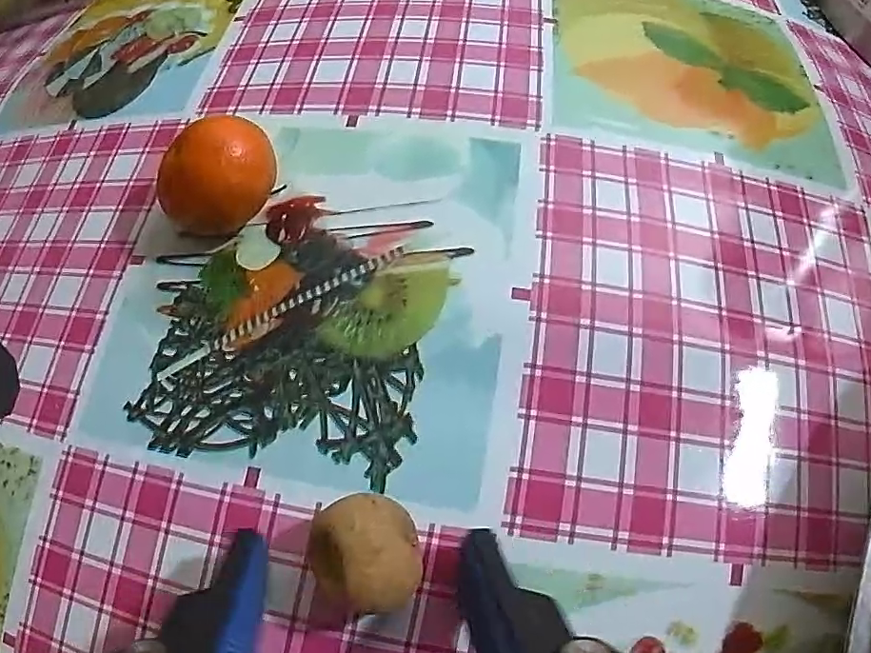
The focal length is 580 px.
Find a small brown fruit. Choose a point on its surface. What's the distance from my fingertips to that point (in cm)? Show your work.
Where the fingertips would meet: pixel (362, 556), depth ~ 12.9 cm
Small brown fruit: pixel (366, 553), depth ~ 11.2 cm
Forward = object depth - fingertip depth = 11.2 - 12.9 = -1.7 cm
Right of the fingertips ~ 0.1 cm
Down from the fingertips ~ -0.6 cm
Straight-line distance = sqrt(forward**2 + right**2 + down**2) = sqrt((-1.7)**2 + 0.1**2 + (-0.6)**2) = 1.8 cm
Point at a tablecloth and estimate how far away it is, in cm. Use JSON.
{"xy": [627, 275], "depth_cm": 14.7}
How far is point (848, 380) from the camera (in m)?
0.125
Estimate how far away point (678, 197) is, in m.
0.153
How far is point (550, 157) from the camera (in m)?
0.165
